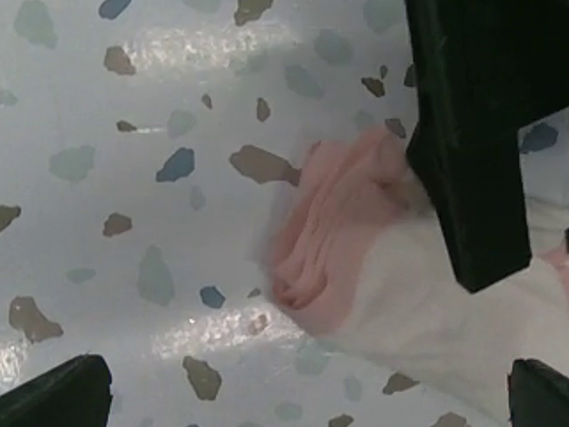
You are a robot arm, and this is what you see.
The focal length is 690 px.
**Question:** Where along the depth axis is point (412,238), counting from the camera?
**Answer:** roughly 27 cm

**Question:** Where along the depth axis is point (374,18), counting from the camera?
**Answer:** roughly 26 cm

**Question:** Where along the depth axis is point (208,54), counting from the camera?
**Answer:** roughly 25 cm

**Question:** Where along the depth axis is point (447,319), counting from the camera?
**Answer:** roughly 28 cm

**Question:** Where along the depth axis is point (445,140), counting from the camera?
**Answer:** roughly 18 cm

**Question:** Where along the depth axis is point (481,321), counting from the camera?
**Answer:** roughly 28 cm

